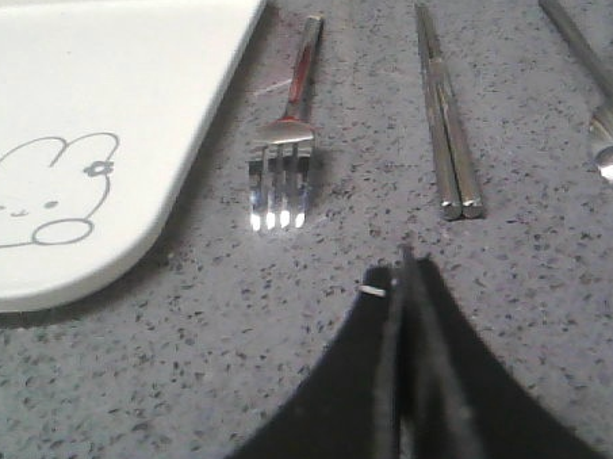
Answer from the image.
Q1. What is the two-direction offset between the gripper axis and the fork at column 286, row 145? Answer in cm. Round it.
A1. left: 4 cm and down: 2 cm

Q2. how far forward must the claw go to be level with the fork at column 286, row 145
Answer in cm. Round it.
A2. 13 cm

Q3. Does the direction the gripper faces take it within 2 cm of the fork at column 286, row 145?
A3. no

